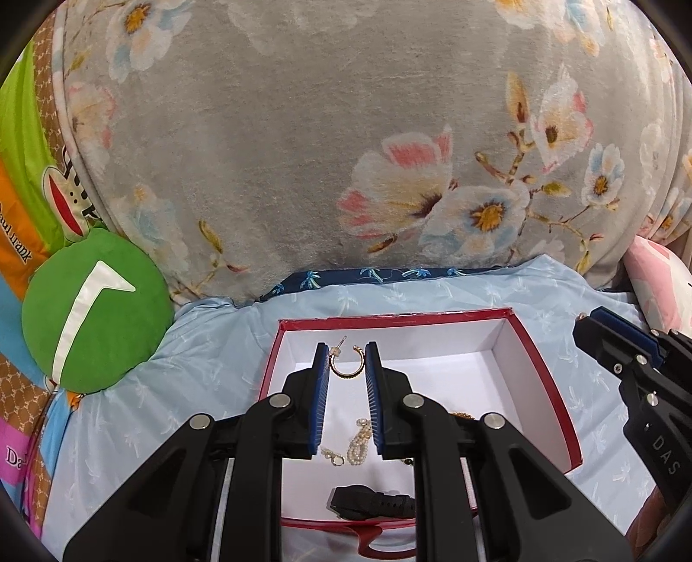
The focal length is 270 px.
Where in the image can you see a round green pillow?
[95,311]

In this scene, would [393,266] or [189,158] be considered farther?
[393,266]

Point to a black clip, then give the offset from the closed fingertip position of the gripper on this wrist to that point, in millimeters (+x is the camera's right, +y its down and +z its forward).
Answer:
(372, 504), offset (26, 185, 62)

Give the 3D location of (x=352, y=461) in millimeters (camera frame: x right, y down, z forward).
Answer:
(7, 211, 260)

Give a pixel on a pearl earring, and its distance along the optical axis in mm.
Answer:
[359,445], 274 mm

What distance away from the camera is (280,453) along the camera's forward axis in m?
0.065

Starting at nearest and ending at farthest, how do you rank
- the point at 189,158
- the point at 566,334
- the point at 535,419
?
the point at 535,419 → the point at 189,158 → the point at 566,334

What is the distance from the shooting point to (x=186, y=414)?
0.992ft

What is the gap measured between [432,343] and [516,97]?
391 mm

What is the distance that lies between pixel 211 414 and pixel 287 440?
33.1 centimetres

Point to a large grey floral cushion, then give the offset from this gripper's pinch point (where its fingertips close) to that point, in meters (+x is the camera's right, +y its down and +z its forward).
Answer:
(346,151), offset (0.001, -0.206, 0.194)

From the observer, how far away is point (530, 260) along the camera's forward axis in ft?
1.607

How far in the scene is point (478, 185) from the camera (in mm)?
369

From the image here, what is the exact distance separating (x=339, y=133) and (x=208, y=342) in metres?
0.388

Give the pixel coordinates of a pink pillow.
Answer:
(662, 276)

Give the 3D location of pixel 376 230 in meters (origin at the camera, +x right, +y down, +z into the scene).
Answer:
(0.050, -0.081, 0.427)

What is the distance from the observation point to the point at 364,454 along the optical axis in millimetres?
265

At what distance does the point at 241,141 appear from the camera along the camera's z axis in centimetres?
30.2

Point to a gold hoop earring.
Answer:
(346, 365)

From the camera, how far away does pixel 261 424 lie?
0.218 ft

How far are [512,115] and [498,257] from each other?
0.295 meters

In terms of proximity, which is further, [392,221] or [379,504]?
[392,221]

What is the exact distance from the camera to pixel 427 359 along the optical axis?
1.235 ft
